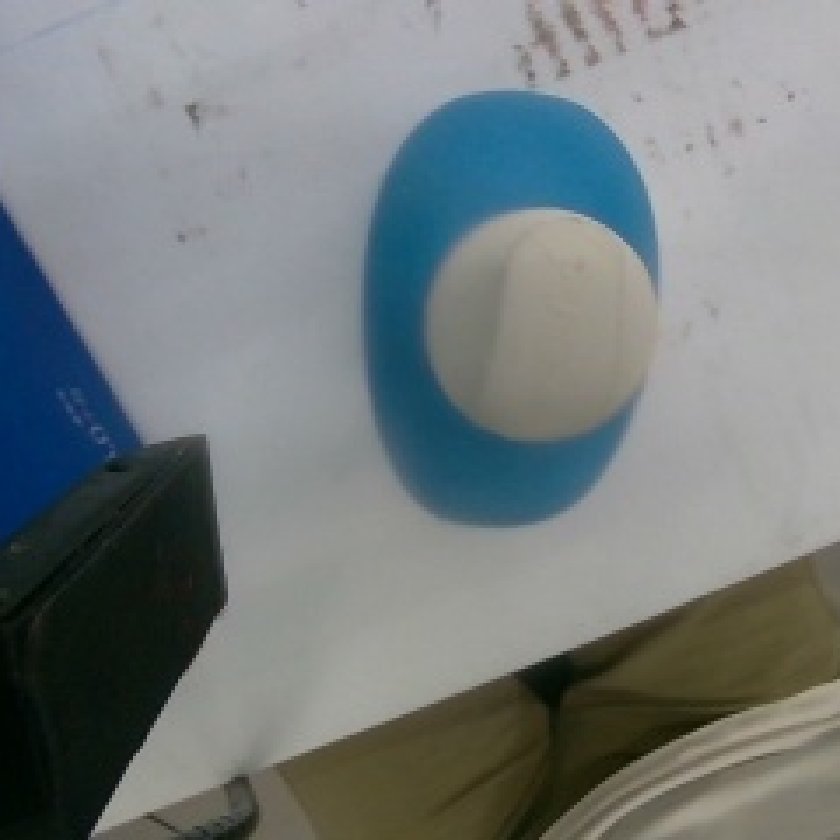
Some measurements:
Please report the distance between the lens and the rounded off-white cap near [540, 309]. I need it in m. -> 0.098 meters
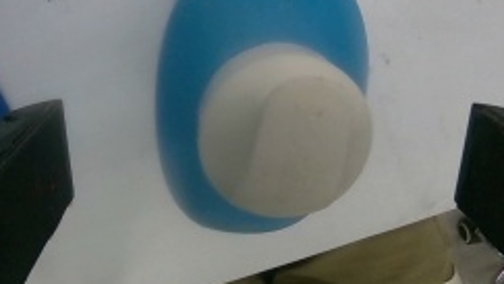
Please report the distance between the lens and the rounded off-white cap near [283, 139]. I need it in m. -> 0.075 meters
